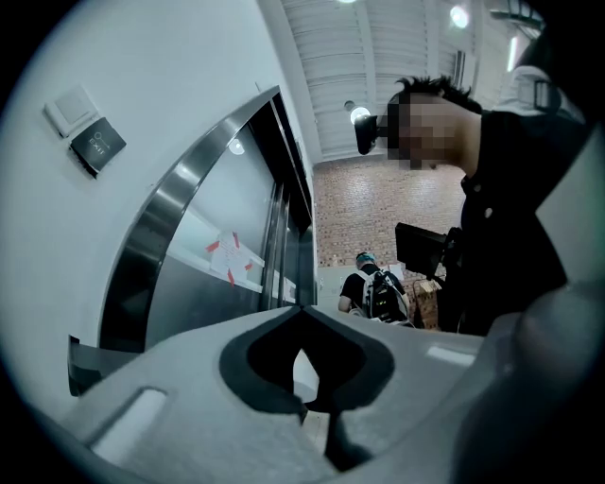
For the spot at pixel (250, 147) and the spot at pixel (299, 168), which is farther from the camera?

spot at pixel (299, 168)

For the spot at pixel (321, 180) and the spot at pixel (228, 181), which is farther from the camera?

spot at pixel (321, 180)

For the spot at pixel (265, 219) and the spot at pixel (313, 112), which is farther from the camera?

spot at pixel (313, 112)

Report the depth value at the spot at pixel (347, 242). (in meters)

2.74

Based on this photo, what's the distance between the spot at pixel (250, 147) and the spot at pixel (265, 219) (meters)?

0.63

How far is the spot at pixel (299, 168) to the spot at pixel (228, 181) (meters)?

1.58

